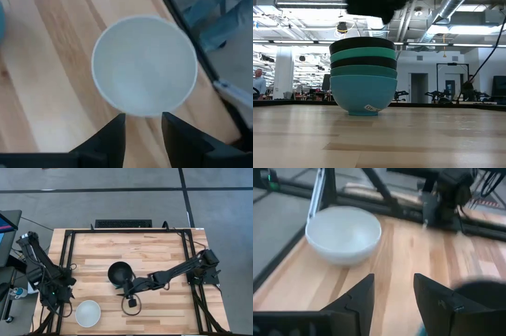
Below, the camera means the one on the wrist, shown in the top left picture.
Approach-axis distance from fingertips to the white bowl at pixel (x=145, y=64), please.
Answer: about 8.3 inches
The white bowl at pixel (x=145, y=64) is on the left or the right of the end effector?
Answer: right
